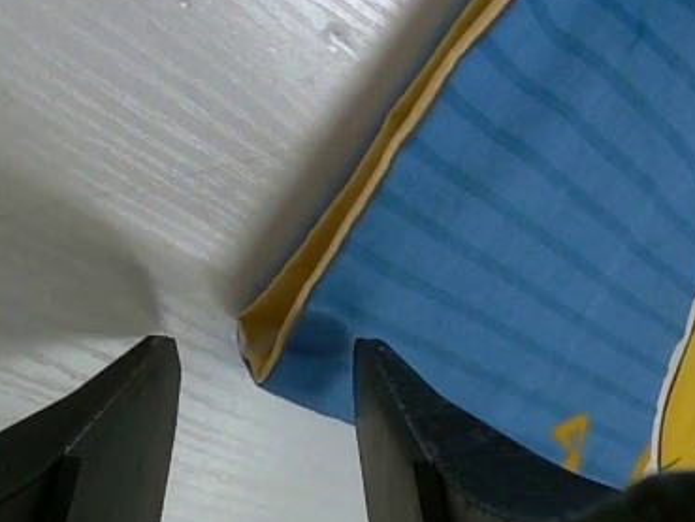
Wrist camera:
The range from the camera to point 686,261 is 208 mm.
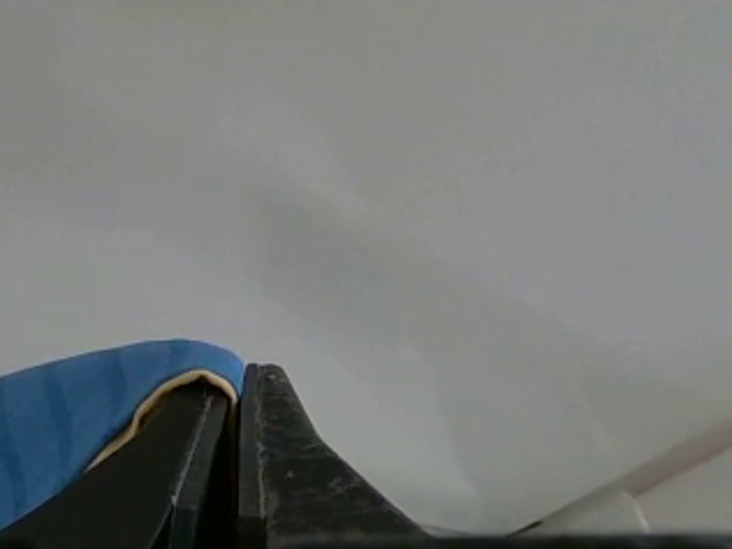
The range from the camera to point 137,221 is 485 mm.
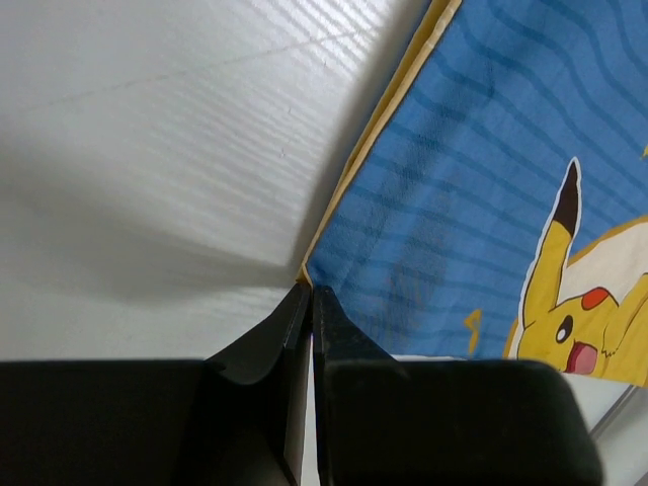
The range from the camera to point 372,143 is 128 mm.
